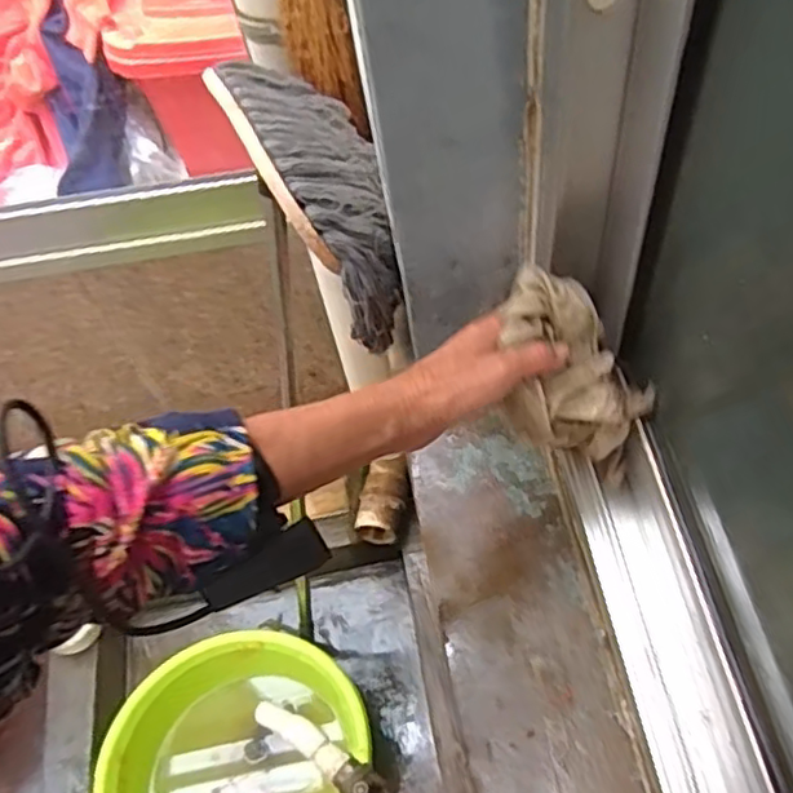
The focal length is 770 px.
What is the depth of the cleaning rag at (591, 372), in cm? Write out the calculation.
Edges: (498, 314), (654, 395)
Actual span ≈ 11.9 cm
Span in pixels = √((654 - 498)² + (395 - 314)²) = 176 px
Distance from the camera = focal length × actual span / span in pixels = 770 × 11.9 / 176 = 52.1 cm
